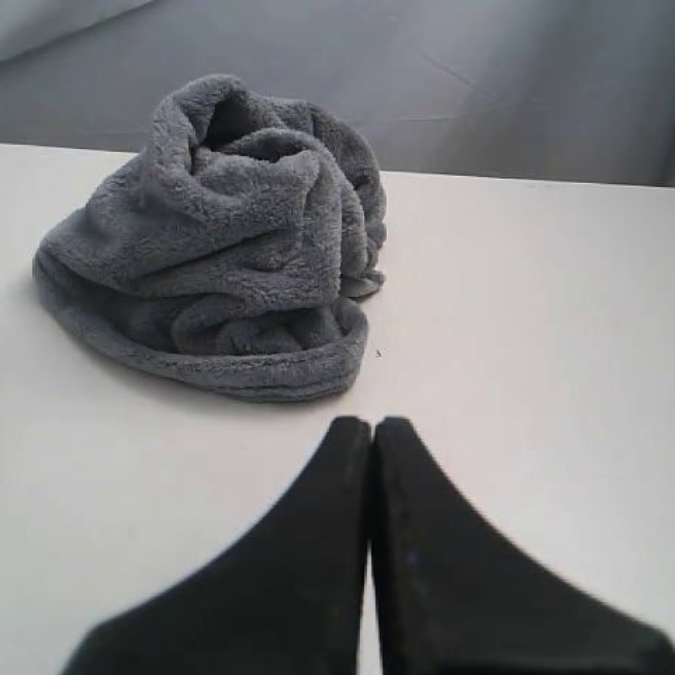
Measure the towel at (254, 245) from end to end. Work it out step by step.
True size ≈ 19.5 cm
Edge pixels: (95, 192), (379, 287)
Size in pixels = sqrt((379 - 95)^2 + (287 - 192)^2) = 299 px
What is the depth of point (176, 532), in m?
0.314
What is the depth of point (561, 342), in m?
0.457
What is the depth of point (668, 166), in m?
1.137
